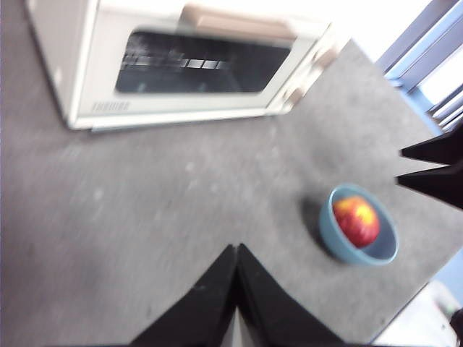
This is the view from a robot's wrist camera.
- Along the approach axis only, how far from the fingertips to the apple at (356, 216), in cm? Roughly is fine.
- Around 30 cm forward.
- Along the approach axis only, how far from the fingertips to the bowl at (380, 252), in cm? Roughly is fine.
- Around 30 cm forward.
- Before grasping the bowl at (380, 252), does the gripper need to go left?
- no
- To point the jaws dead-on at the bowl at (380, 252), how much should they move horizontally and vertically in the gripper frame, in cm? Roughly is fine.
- Go 20 cm right and 20 cm down.
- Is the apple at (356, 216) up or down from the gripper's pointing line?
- It's down in the gripper's frame.
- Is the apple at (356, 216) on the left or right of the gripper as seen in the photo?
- Right.
